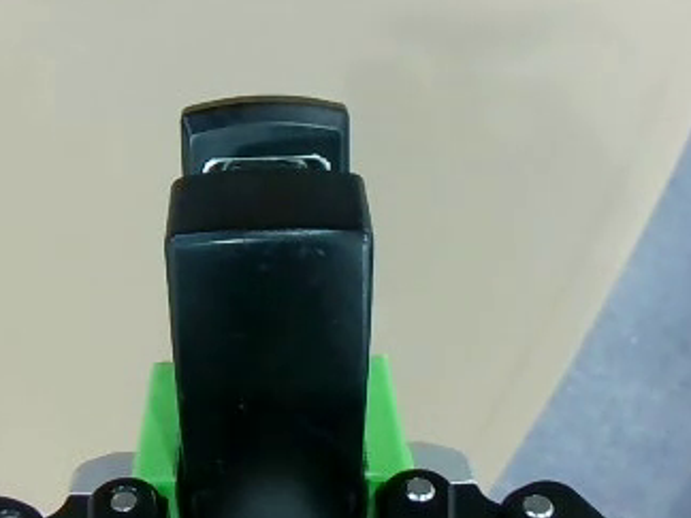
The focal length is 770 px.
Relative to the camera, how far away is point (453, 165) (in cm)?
42.7

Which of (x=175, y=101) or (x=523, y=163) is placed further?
(x=523, y=163)

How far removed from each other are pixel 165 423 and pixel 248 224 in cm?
4.9

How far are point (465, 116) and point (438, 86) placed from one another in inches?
0.91

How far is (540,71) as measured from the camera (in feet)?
1.371

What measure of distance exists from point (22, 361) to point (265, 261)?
37.3 cm

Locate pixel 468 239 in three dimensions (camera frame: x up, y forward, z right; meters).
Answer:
(0.010, 0.442, 0.071)

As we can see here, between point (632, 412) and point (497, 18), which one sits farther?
point (632, 412)

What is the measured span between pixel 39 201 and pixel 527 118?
27.6 centimetres

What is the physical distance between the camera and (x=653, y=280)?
4.875 ft

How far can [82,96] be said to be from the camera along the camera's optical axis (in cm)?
38.5

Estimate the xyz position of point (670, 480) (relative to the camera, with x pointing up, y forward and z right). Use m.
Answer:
(-0.523, 1.655, 0.763)

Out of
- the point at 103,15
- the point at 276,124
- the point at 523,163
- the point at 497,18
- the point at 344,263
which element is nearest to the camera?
the point at 344,263

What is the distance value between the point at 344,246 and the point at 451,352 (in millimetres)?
369

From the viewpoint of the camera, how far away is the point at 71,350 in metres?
0.428

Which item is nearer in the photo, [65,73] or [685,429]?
[65,73]

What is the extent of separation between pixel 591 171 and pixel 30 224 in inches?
12.71

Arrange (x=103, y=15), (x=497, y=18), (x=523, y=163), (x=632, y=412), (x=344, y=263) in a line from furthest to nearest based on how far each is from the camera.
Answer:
(x=632, y=412) → (x=523, y=163) → (x=497, y=18) → (x=103, y=15) → (x=344, y=263)

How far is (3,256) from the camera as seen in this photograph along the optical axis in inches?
15.94

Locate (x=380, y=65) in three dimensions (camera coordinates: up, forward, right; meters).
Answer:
(0.103, 0.404, 0.020)

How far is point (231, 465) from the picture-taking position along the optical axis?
0.380 feet

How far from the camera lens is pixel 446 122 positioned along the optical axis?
1.374 feet

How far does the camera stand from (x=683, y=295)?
1512 mm
